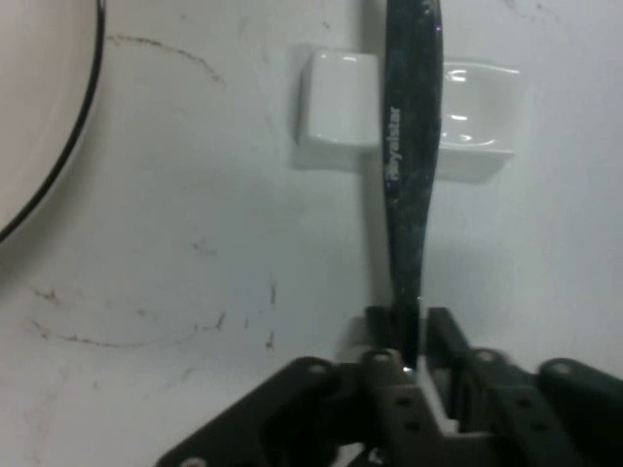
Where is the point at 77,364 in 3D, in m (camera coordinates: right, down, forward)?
(-0.082, 0.046, 0.206)

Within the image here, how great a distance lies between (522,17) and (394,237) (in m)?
0.096

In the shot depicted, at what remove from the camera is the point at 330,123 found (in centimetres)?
19.5

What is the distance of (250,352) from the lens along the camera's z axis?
0.209 m

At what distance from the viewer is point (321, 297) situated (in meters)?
0.210

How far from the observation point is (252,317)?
209mm

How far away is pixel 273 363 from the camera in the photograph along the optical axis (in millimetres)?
210

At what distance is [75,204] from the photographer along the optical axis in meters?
0.206

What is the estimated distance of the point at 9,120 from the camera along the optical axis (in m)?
0.200

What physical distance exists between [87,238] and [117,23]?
0.248 ft

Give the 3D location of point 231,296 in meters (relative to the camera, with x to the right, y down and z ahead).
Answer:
(-0.029, 0.023, 0.209)

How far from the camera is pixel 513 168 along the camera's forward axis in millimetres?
214

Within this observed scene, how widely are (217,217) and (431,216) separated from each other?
3.02 inches

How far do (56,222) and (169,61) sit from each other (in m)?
0.068

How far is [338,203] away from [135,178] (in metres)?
0.072

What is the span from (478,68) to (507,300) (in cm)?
8.2

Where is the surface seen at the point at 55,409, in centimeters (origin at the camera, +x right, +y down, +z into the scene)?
(-8.9, 6.1, 20.6)

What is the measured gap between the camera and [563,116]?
215mm
